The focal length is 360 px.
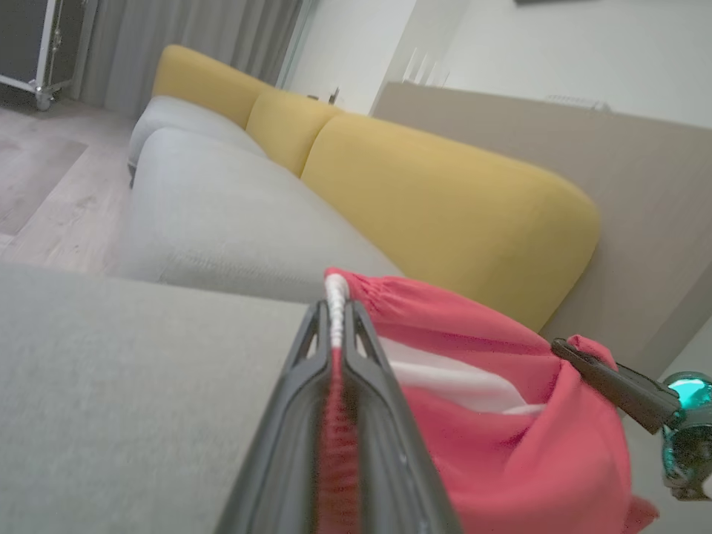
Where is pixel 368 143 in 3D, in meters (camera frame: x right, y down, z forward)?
(0.041, -0.407, 1.219)

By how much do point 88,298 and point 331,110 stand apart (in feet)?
5.045

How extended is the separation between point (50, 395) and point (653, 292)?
38.75 inches

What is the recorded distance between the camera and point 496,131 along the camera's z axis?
1.201m

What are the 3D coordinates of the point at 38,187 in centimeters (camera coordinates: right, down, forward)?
(-108.3, -27.5, 115.9)

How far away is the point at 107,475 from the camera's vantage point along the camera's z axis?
153 millimetres

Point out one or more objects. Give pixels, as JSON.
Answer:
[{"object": "garment", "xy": [512, 445]}, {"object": "white-edged hem", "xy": [335, 297]}]

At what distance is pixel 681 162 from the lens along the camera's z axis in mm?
783

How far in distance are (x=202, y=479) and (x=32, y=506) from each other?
7.0 cm

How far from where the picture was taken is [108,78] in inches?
106.97

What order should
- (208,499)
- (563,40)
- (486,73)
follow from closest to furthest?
(208,499), (563,40), (486,73)

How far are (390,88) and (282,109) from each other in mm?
585

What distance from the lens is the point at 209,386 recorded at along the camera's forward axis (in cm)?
22.9

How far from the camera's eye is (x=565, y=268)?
0.818 metres

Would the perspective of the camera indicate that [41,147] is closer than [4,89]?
Yes

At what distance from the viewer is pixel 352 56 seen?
212.9 cm

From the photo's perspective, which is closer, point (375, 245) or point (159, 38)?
point (375, 245)

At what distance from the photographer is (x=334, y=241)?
2.524ft
